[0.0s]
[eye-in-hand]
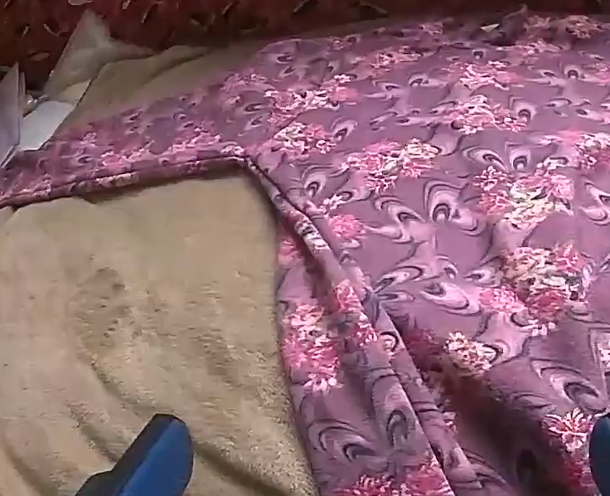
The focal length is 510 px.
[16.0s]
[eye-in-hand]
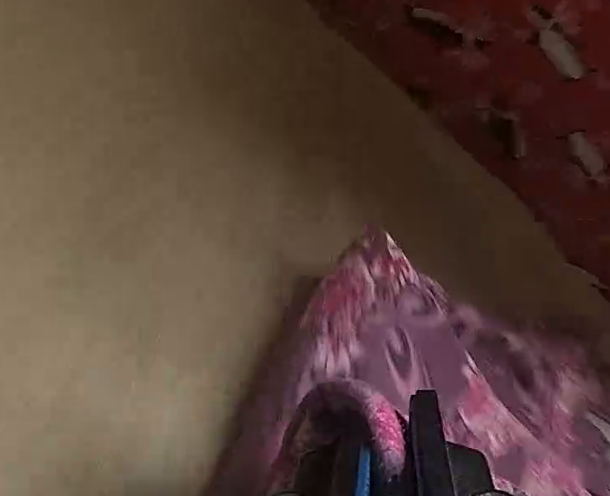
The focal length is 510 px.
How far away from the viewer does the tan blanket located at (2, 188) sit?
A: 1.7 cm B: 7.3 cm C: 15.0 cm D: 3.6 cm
C
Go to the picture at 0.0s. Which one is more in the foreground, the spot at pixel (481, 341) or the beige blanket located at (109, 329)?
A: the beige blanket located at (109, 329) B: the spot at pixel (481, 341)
B
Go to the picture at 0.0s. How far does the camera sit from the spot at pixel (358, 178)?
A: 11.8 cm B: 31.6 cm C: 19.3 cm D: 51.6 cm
B
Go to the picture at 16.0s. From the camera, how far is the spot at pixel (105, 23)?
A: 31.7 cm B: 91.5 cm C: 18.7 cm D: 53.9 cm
C
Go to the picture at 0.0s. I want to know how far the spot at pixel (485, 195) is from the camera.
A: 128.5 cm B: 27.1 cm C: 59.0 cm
B
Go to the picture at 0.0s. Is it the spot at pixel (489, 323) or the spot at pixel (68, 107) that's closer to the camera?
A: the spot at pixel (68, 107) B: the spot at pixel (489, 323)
B
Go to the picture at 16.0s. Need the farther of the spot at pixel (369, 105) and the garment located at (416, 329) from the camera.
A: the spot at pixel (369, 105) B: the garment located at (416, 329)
A
